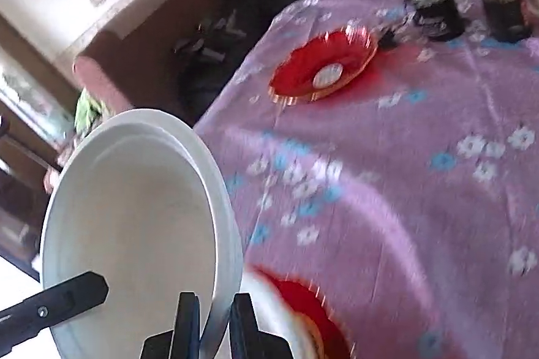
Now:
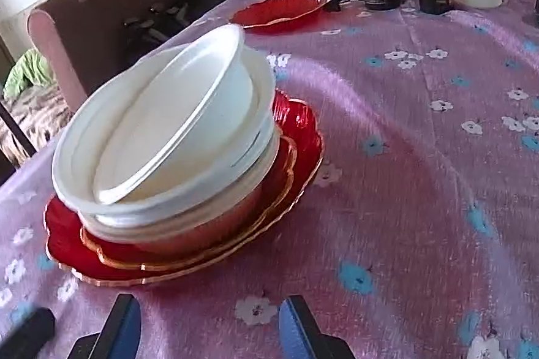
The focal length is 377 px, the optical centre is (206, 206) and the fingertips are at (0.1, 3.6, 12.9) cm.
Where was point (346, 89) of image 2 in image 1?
[407, 248]
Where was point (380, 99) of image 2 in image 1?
[447, 263]
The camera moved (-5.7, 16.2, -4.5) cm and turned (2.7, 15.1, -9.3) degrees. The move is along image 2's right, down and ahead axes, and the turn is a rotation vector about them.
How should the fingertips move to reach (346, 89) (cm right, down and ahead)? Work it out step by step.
In image 1: (407, 248)
Lens distortion: too large to triangulate
Depth by eye ≈ 31.0 cm
Right of the camera ≈ 12.5 cm
Down from the camera ≈ -10.5 cm
From the fingertips = (right, down, depth) - fingertips = (12.5, -10.5, 31.0) - (0.1, 3.6, 12.9) = (12.4, -14.1, 18.1) cm
Between the fingers? no
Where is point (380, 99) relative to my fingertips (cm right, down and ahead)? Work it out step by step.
In image 1: (447, 263)
Lens distortion: too large to triangulate
Depth by eye ≈ 29.0 cm
Right of the camera ≈ 15.0 cm
Down from the camera ≈ -9.2 cm
From the fingertips = (right, down, depth) - fingertips = (15.0, -9.2, 29.0) - (0.1, 3.6, 12.9) = (14.9, -12.8, 16.1) cm
Between the fingers? no
